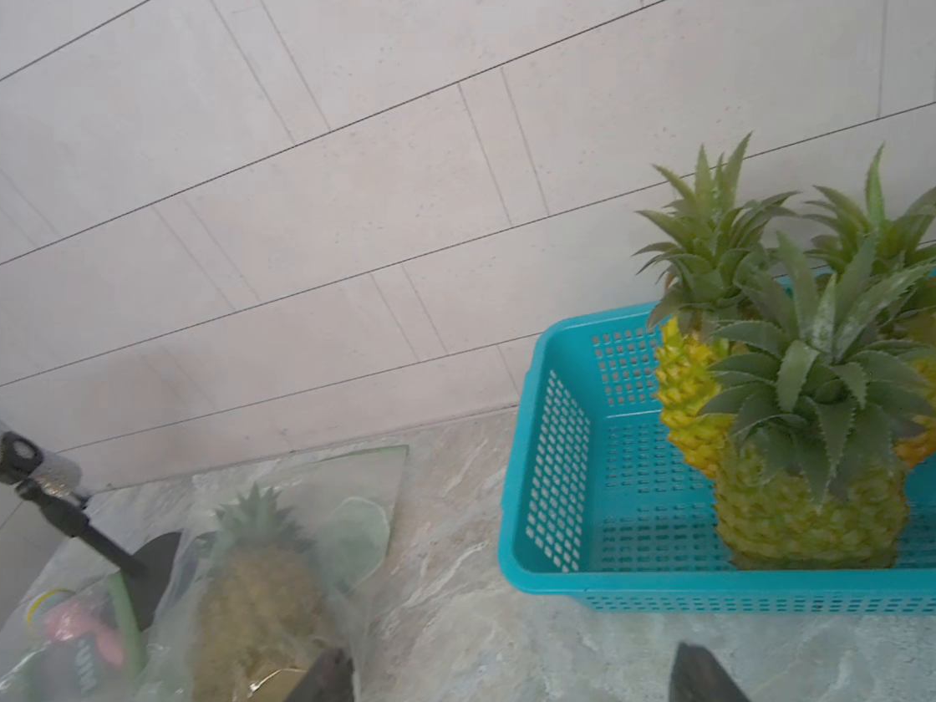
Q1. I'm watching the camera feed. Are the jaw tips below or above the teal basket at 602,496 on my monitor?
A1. below

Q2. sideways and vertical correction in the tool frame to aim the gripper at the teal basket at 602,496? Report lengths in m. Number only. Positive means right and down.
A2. (0.081, 0.261)

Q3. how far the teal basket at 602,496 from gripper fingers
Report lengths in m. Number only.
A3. 0.446

